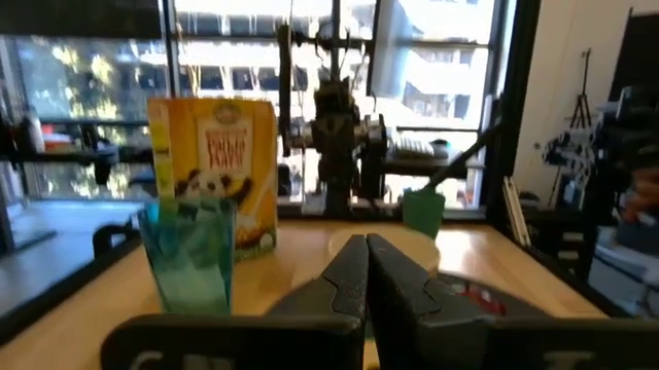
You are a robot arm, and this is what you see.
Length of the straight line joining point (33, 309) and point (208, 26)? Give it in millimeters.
Point (208, 26) lies at a distance from point (33, 309) of about 3434 mm.
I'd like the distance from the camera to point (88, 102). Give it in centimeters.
Point (88, 102) has a depth from the camera of 338 cm.
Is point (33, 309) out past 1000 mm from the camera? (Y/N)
N.
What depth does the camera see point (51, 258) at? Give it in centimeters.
The camera sees point (51, 258) at a depth of 235 cm.
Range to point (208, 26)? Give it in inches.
From the lens, point (208, 26) is about 127 in away.
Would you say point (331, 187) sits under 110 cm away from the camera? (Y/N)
Y.
